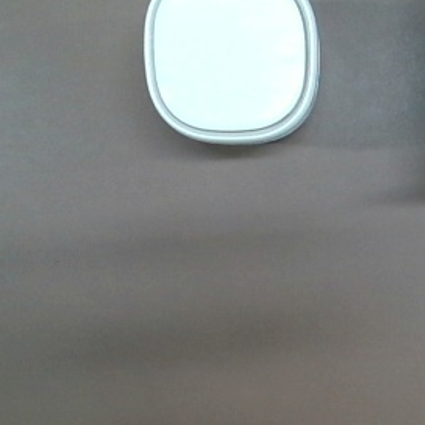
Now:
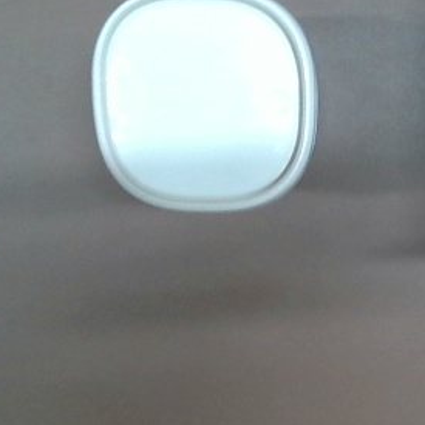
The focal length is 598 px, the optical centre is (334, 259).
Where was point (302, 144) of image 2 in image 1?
[307, 88]
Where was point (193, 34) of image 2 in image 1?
[223, 3]
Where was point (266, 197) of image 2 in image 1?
[275, 130]
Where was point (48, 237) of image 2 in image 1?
[92, 188]
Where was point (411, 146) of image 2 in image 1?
[398, 108]
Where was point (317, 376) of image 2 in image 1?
[320, 310]
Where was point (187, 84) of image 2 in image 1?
[218, 42]
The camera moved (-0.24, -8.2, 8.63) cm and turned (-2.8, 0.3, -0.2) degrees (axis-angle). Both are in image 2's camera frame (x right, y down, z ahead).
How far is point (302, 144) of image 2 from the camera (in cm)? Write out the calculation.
Match in image 1: (307, 88)
Lens distortion: small
Corrected for the turn = (307, 88) rotated by (2.8, -0.3, 0.2) degrees = (304, 56)
Shift in y = 56 − 144 = -88 px
Pixels from centre = 56 − 259 = -203 px
Depth = (focal length × move down − pixels from centre × move ahead) ÷ shift = (598 × (-8.2) − (-203) × 8.63) ÷ (-88) = (-4903.6 − (-1751.89)) ÷ (-88) = -3151.71 ÷ (-88) = 35.8 cm
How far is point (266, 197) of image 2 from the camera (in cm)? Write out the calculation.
Match in image 1: (275, 130)
Lens distortion: small
Corrected for the turn = (275, 130) rotated by (2.8, -0.3, 0.2) degrees = (272, 99)
Shift in y = 99 − 197 = -98 px
Pixels from centre = 99 − 259 = -160 px
Depth = (focal length × move down − pixels from centre × move ahead) ÷ shift = (598 × (-8.2) − (-160) × 8.63) ÷ (-98) = (-4903.6 − (-1380.8)) ÷ (-98) = -3522.8 ÷ (-98) = 35.9 cm
